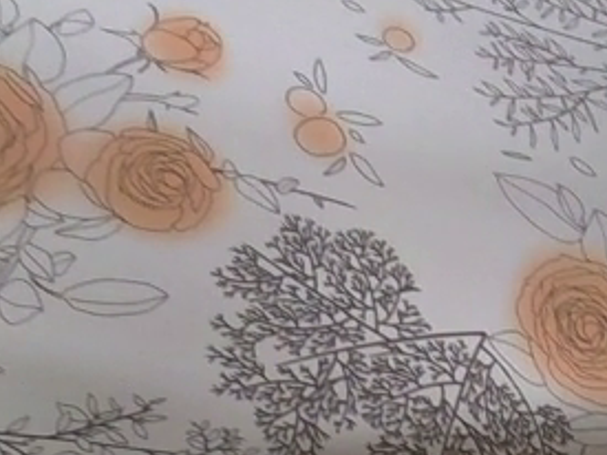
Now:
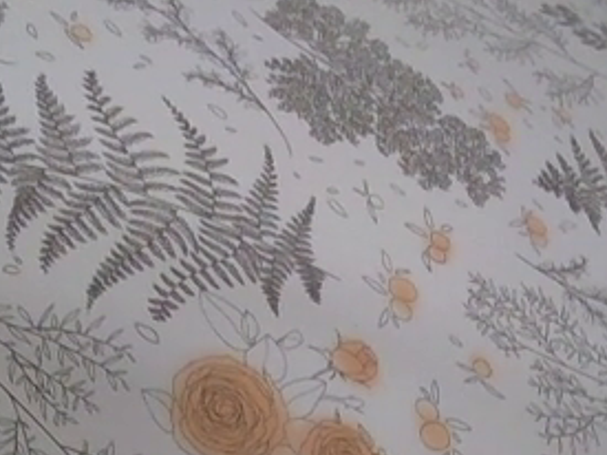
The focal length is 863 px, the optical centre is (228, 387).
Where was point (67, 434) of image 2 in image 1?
out of view
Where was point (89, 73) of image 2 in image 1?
out of view
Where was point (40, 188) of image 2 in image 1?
out of view
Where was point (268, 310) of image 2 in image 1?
out of view
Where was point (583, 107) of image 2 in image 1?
out of view
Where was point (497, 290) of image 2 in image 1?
out of view
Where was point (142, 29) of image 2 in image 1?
out of view
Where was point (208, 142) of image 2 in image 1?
out of view
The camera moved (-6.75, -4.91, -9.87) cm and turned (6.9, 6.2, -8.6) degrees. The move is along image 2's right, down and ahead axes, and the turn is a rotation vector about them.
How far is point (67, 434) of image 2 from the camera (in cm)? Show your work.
Match in image 1: out of view, so can't triangulate
Estimated depth: about 25.1 cm
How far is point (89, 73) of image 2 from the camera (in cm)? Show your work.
Match in image 1: out of view, so can't triangulate
Estimated depth: about 31.7 cm
